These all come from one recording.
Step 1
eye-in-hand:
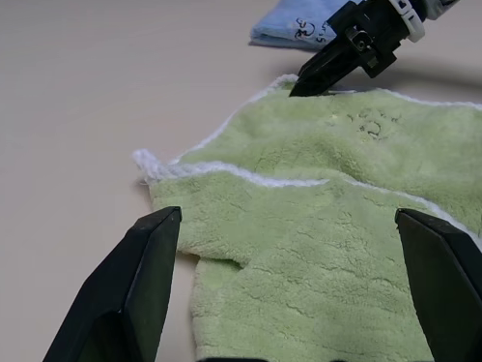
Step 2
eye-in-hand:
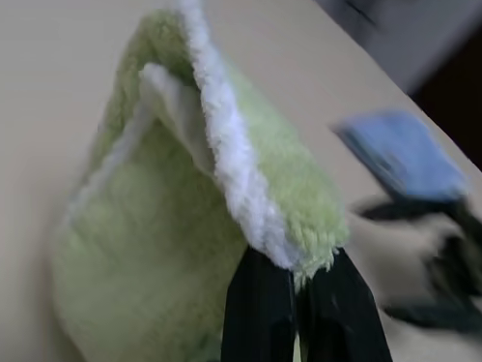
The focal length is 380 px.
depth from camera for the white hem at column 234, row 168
Roughly 9.4 cm.
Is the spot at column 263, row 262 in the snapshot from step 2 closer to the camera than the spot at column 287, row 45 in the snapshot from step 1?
Yes.
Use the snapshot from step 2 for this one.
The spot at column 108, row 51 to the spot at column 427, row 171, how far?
Roughly 40.1 cm.
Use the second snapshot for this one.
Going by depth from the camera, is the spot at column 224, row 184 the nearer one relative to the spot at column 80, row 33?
Yes.
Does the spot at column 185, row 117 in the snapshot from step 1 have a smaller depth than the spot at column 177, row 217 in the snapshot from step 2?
No.
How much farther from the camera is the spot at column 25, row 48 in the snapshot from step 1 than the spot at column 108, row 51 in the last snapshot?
18.4 cm.
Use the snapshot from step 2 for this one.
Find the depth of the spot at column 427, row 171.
Roughly 47.8 cm.
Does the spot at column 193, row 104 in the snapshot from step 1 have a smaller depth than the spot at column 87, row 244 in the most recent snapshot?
No.
